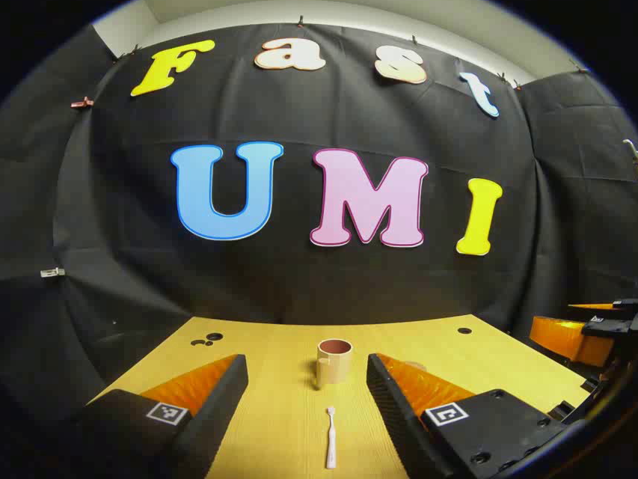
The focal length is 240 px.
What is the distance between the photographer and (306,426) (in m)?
0.294

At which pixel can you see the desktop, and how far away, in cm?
[280,426], 28.9 cm

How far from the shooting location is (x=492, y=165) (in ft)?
2.268

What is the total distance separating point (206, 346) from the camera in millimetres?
545

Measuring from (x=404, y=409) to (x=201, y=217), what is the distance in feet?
2.284

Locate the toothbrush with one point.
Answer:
(331, 439)

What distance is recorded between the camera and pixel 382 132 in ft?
2.148

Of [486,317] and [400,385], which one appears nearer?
[400,385]

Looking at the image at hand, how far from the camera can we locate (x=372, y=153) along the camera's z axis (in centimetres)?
66.1

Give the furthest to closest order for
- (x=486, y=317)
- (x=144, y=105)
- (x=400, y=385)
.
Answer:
1. (x=486, y=317)
2. (x=144, y=105)
3. (x=400, y=385)

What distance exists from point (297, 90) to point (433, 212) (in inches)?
24.20

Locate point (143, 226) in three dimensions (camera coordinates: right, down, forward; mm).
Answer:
(-560, -57, 619)

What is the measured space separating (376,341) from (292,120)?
2.569 feet

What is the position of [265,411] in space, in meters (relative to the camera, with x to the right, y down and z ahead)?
(-0.094, 0.358, 0.327)

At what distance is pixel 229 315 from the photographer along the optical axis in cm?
71.6

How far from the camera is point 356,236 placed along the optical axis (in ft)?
2.292

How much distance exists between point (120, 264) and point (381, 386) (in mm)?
853

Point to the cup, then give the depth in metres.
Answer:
(333, 361), 0.436 metres

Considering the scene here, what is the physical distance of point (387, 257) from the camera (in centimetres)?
71.8

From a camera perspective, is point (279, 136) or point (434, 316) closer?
point (279, 136)
